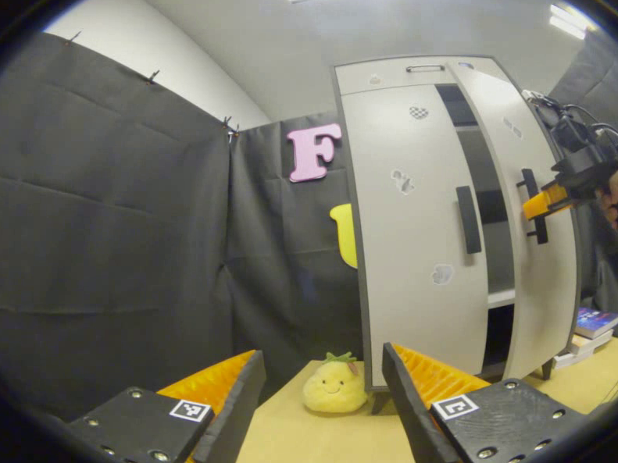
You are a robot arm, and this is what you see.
How far are the shelf @ [500, 297] and the spot at [467, 247] from each other?
About 227 mm, straight-line.

I'd like to know which is nearer the camera: the spot at [485, 185] or the yellow plush toy @ [332, 386].
The yellow plush toy @ [332, 386] is in front.

How much distance separates the camera from the shelf @ [500, 297]?
About 472 mm from the camera.

what is distance of the pale shoe cabinet @ [392, 78] to the camera
Somewhere near 572 mm.

How much distance lies between the pale shoe cabinet @ [392, 78] and the yellow plush toy @ [332, 386], point to point?
They're about 1025 mm apart.

distance the spot at [387, 78] and the spot at [485, 185]
The distance is about 525 mm.

Please compare the spot at [305, 158] and the spot at [467, 247] and say which is nearer to the camera.
The spot at [467, 247], I think.

Along the viewing direction, how far away is the spot at [258, 271]?
1217 mm or so.

